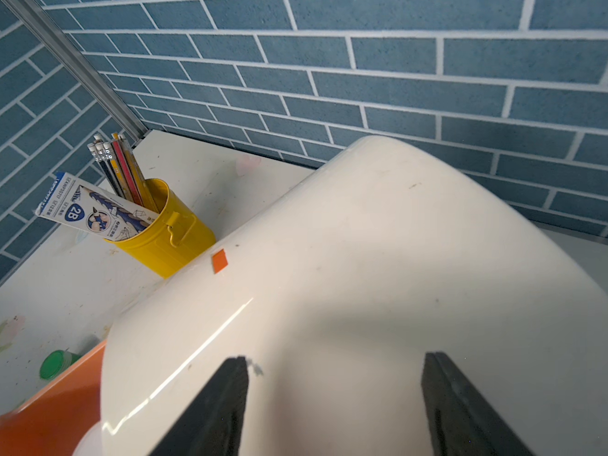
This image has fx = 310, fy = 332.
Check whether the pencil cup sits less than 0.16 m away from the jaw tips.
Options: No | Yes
No
